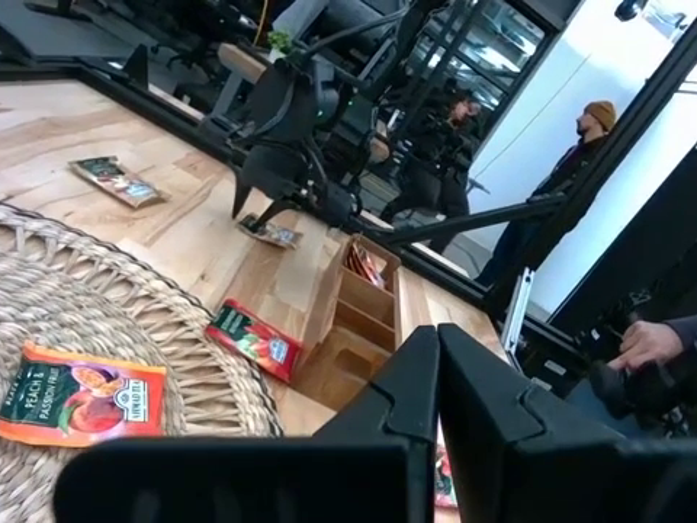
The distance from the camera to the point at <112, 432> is 0.257m.
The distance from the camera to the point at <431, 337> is 0.096m.
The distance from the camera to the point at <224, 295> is 0.437m.
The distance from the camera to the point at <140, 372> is 0.301m.
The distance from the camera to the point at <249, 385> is 0.348m.
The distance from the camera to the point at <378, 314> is 0.489m.
